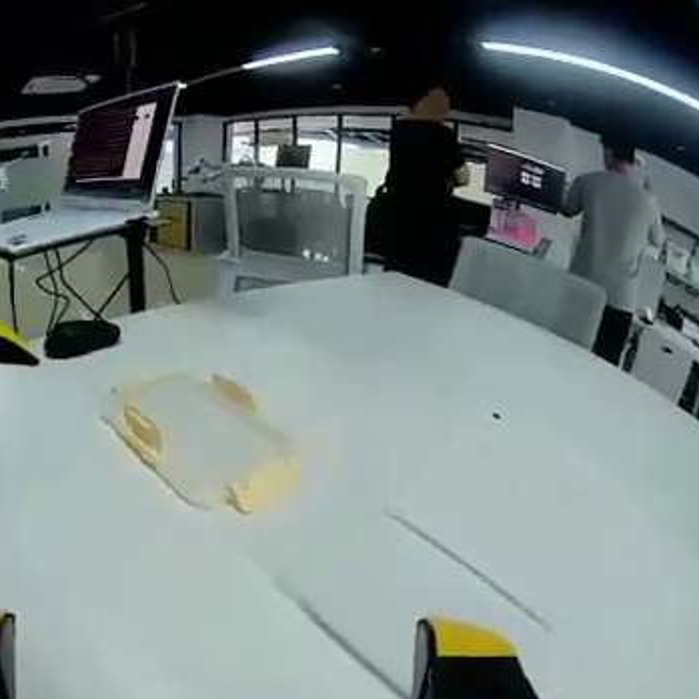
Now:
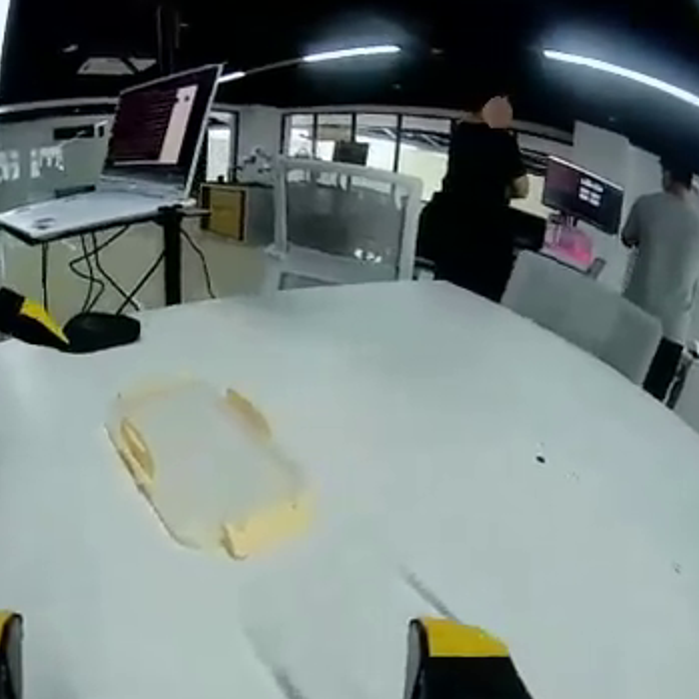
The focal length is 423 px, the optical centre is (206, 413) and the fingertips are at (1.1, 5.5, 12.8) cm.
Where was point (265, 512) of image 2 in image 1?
[265, 470]
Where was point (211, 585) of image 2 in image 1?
[222, 538]
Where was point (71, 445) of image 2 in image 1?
[68, 439]
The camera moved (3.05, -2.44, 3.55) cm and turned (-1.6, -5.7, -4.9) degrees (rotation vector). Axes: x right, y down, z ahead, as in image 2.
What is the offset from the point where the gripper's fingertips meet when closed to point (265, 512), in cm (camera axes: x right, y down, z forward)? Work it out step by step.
In image 1: (265, 470)
Lens distortion: small
With the camera's turn undone = (265, 470) rotated by (1.6, 5.7, 4.9) degrees = (304, 466)
Disparity in y = 466 - 512 = -46 px
Pixels from centre = 466 - 413 = 53 px
Depth = (focal length · move down - pixels from centre · move ahead) / disparity = (423 · (-2.44) - 53 · 3.55) / (-46) = (-1032.12 - 188.15) / (-46) = -1220.27 / (-46) = 26.5 cm
Right of the camera ≈ 3.8 cm
Down from the camera ≈ 6.4 cm
Offset = (right, down, depth) - fingertips = (3.8, 6.4, 26.5) - (1.1, 5.5, 12.8) = (2.7, 0.9, 13.7) cm
If I closed now, would that point be between the fingertips? no
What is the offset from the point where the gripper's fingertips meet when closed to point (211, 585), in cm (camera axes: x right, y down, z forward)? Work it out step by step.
In image 1: (222, 538)
Lens distortion: too large to triangulate
Depth by eye ≈ 22.8 cm
Right of the camera ≈ 0.3 cm
Down from the camera ≈ 9.9 cm
Offset = (right, down, depth) - fingertips = (0.3, 9.9, 22.8) - (1.1, 5.5, 12.8) = (-0.8, 4.4, 10.0) cm
If I closed now, would that point be between the fingertips? no
